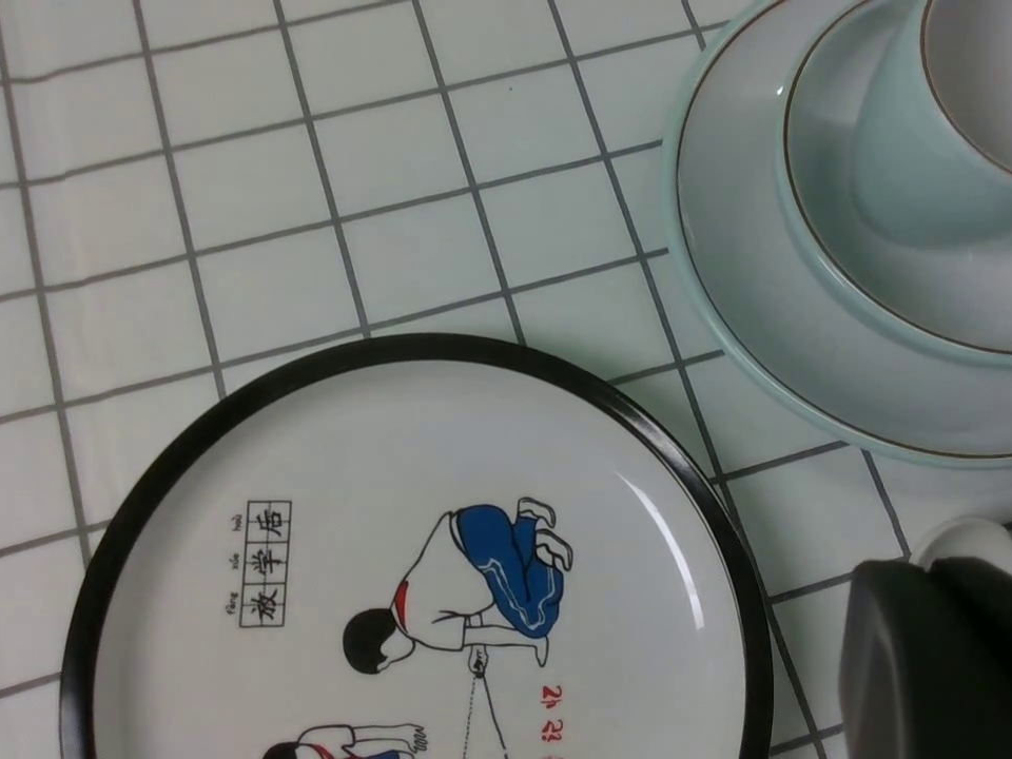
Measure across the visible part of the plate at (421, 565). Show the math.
True span ≈ 17.7 cm
Opposite edges: (99, 547), (742, 547)
Span in the image = 742 - 99 = 643 px
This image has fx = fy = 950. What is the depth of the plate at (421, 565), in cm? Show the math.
Distance = focal length × true span / span in the image = 950 × 17.7 / 643 = 26.2 cm
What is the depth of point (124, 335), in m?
0.300
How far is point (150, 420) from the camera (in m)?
0.293
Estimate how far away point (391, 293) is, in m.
0.310
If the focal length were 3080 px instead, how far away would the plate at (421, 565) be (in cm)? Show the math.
Distance = focal length × true span / span in the image = 3080 × 17.7 / 643 = 84.8 cm
